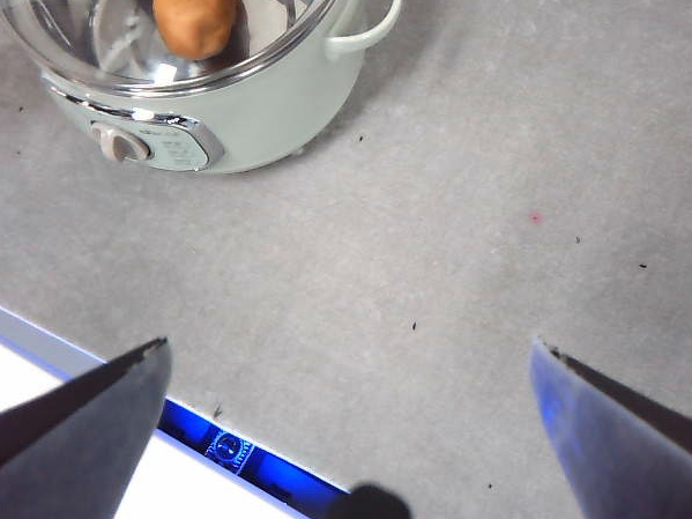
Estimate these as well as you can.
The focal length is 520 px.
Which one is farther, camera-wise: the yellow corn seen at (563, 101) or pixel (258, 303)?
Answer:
I don't see any yellow corn in this image.
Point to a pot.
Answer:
(260, 104)
